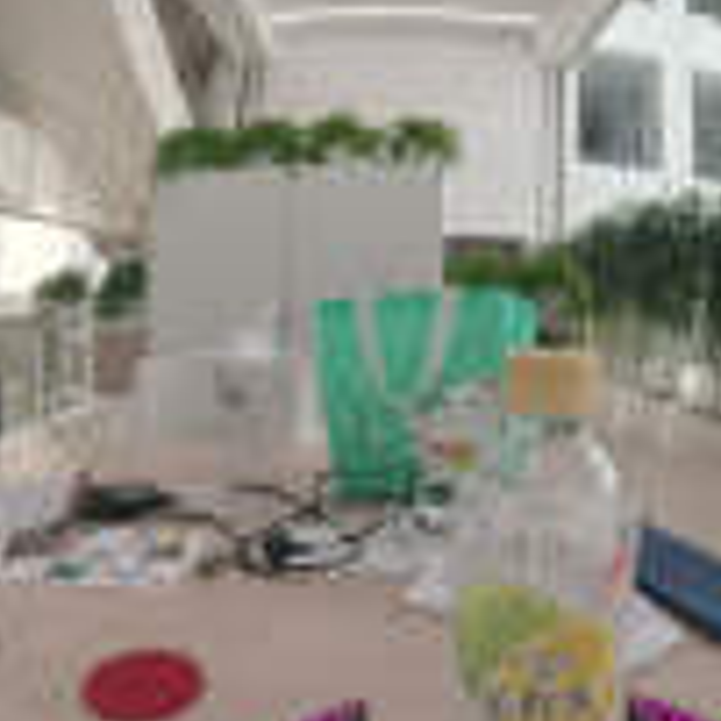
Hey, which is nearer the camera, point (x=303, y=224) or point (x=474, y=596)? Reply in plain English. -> point (x=474, y=596)
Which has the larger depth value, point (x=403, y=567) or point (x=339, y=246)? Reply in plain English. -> The farther one is point (x=339, y=246).
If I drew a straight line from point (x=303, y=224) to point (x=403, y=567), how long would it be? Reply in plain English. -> It comes to 2.77 m.
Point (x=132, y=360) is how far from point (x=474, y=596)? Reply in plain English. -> It comes to 3.43 m.
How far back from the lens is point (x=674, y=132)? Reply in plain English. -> Around 6.38 m.
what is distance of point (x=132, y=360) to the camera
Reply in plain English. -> 3.34 m or so.
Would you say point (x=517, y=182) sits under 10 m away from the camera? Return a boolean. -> true
